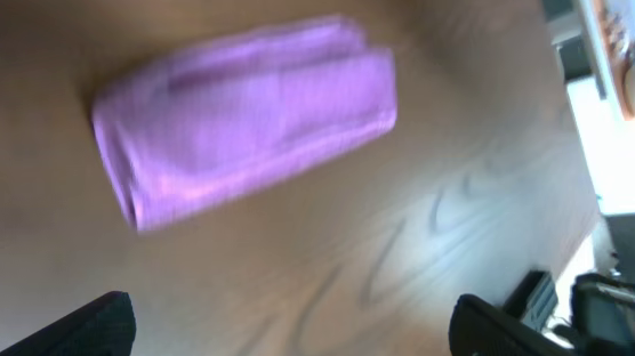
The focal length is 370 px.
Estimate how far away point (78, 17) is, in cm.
25.6
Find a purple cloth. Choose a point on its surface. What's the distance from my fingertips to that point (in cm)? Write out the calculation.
Where the fingertips would meet: pixel (284, 312), depth ≈ 9.5 cm
Purple cloth: pixel (241, 111), depth ≈ 29.3 cm
Ahead = object depth - fingertip depth = 29.3 - 9.5 = 19.8 cm
Right of the fingertips ≈ -3.6 cm
Down from the fingertips ≈ -8.9 cm
Distance = √(ahead² + right² + down²) = √(19.8² + (-3.6)² + (-8.9)²) = 22.0 cm
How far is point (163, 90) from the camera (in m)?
0.266
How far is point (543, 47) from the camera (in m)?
0.732
